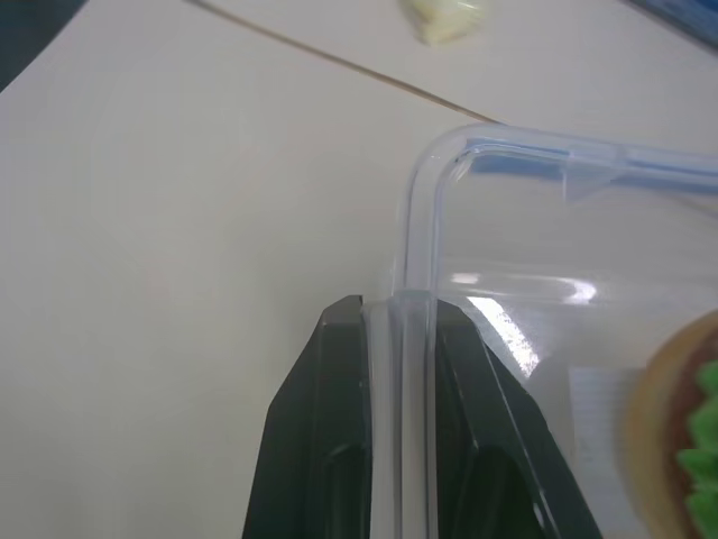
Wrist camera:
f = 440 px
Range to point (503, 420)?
approximately 62 millimeters
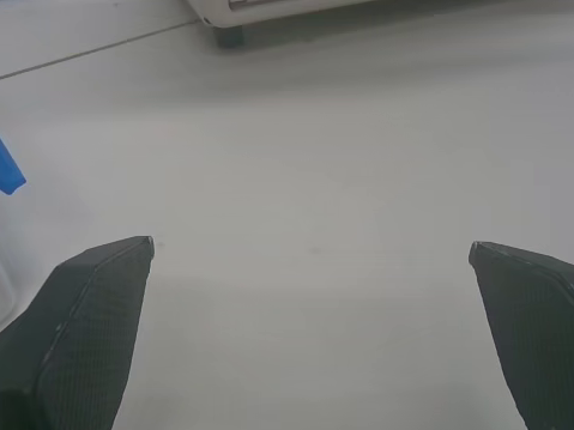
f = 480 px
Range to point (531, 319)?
approximately 78 millimeters
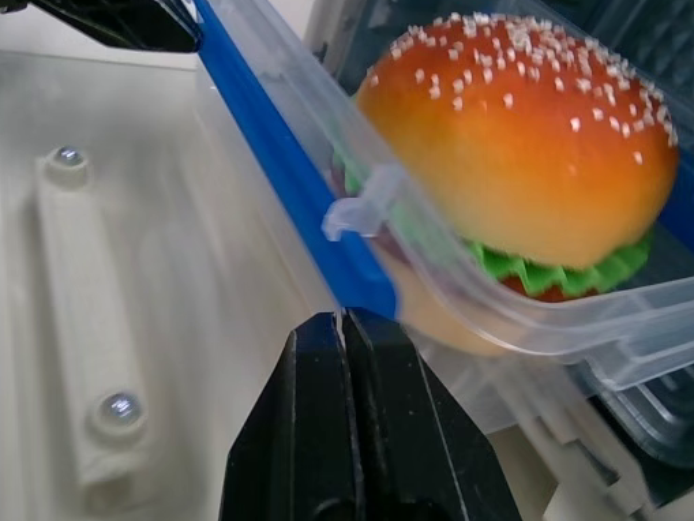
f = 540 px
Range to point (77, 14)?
approximately 167 millimeters
